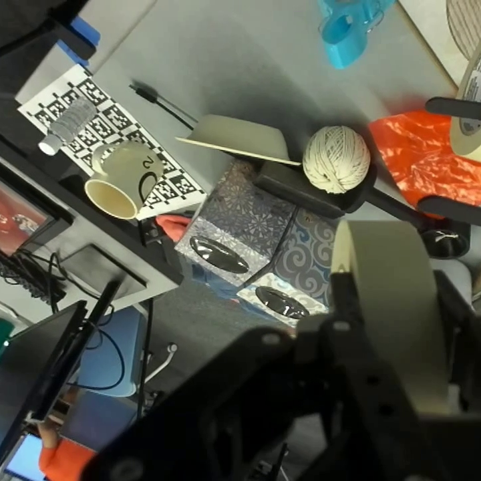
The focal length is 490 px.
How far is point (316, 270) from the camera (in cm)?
72.9
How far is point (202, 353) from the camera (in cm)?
383.5
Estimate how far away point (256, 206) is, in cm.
68.2
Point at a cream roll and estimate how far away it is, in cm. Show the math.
Position in the image: (397, 300)
Edges: (358, 220), (448, 390)
Size in pixels = √((448 − 358)² + (390 − 220)²) = 192 px
Physical size ≈ 6.6 cm
Distance from the camera = focal length × physical size / size in pixels = 490 × 6.6 / 192 = 16.8 cm
